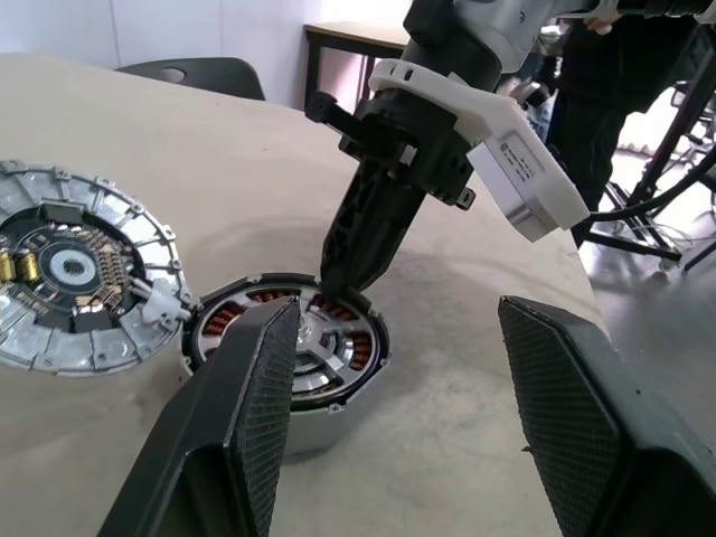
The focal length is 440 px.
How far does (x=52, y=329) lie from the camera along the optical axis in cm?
14.9

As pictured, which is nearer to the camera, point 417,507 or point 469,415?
point 417,507

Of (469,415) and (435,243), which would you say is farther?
(435,243)

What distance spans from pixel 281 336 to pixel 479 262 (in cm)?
25.1

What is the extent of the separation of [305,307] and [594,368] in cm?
15.4

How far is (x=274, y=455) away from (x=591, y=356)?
0.056m

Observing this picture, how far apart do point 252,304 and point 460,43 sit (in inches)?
6.12

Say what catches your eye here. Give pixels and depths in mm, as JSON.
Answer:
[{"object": "spoked rotor", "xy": [317, 345], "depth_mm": 187}]

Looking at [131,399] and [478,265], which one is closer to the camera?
[131,399]

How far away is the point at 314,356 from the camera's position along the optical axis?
18.3cm

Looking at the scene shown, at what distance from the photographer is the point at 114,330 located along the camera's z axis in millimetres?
164

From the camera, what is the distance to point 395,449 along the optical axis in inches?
7.04

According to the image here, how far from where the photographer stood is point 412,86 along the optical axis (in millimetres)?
186

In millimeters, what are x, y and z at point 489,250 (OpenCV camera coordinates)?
(98, -16, 334)

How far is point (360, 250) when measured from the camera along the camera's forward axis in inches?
8.52

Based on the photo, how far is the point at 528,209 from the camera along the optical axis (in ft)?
0.564

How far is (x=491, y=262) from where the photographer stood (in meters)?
0.320

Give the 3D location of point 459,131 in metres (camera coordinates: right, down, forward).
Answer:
(0.043, -0.062, 0.193)
